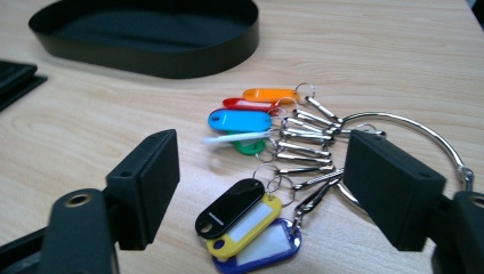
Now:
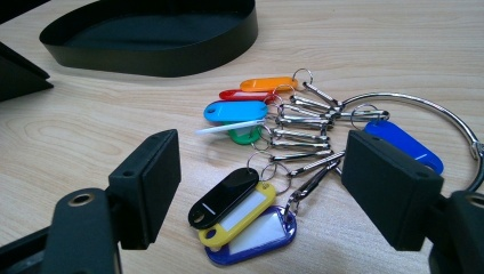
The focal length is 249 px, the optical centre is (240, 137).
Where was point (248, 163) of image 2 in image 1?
[254, 175]
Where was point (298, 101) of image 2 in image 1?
[301, 114]
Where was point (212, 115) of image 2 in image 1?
[217, 124]
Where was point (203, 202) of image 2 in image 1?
[210, 212]
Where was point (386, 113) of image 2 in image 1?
[384, 133]
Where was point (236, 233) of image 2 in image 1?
[245, 244]
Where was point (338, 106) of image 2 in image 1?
[339, 123]
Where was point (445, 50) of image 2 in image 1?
[434, 76]
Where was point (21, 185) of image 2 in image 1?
[10, 184]
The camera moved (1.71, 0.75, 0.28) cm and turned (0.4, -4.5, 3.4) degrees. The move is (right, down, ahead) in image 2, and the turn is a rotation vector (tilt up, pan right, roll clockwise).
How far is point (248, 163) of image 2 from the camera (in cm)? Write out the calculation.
In image 1: (254, 175)
Lens distortion: small
Without the rotation = (254, 175) rotated by (-0.4, 4.5, -3.4) degrees = (276, 176)
Disparity in x = 276 - 248 = 28 px
Pixels from centre = 276 - 240 = 36 px
Depth = (focal length * move right - pixels from centre * move ahead) / disparity = (249 * 1.71 - 36 * 0.28) / 28 = (425.79 - 10.08) / 28 = 415.71 / 28 = 14.8 cm
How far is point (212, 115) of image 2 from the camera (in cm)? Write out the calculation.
In image 1: (217, 124)
Lens distortion: small
Without the rotation = (217, 124) rotated by (-0.4, 4.5, -3.4) degrees = (236, 127)
Disparity in x = 236 - 212 = 24 px
Pixels from centre = 236 - 240 = -4 px
Depth = (focal length * move right - pixels from centre * move ahead) / disparity = (249 * 1.71 - (-4) * 0.28) / 24 = (425.79 - (-1.12)) / 24 = 426.91 / 24 = 17.8 cm
